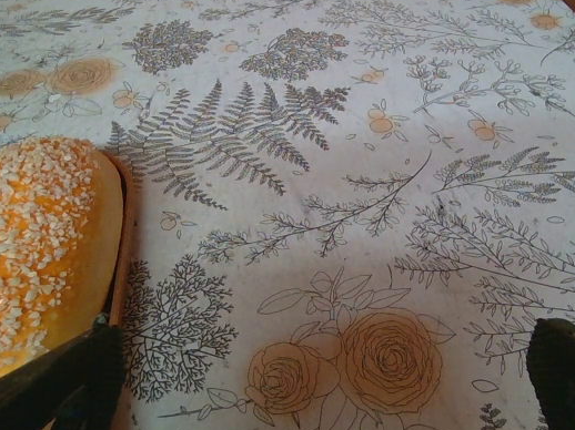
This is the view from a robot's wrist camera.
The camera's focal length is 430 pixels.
The horizontal offset in the image from the tool tip to the sugar-sprinkled roll at pixel (28, 246) is 95 millimetres left.
The approach-axis offset between the TCP and the sugar-sprinkled roll at pixel (28, 246) is 43 millimetres.
